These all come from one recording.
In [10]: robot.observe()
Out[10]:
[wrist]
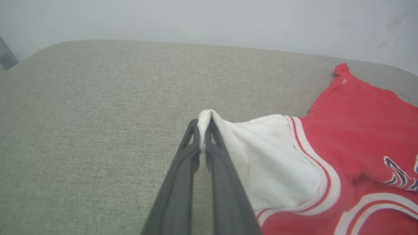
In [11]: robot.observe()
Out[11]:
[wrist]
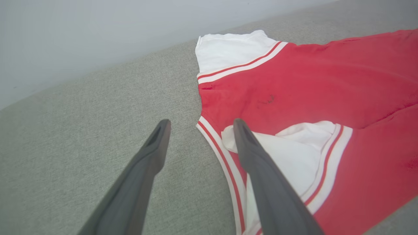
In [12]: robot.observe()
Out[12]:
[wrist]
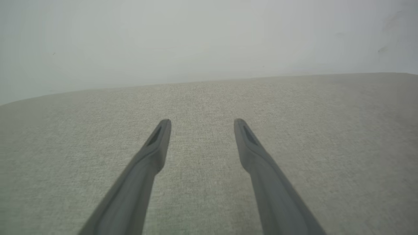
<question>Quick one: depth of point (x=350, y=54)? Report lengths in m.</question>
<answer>0.531 m</answer>
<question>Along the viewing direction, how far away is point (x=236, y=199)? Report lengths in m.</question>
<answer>0.134 m</answer>
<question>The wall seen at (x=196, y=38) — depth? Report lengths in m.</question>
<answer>0.448 m</answer>
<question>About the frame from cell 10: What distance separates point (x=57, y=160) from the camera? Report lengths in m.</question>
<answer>0.161 m</answer>
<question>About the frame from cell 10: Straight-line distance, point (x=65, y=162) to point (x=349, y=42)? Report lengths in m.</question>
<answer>0.884 m</answer>
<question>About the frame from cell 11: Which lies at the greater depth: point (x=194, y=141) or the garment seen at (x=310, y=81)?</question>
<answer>the garment seen at (x=310, y=81)</answer>
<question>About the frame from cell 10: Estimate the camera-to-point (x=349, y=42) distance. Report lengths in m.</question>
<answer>0.597 m</answer>
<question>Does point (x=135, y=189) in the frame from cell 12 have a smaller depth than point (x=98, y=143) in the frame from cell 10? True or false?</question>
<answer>true</answer>
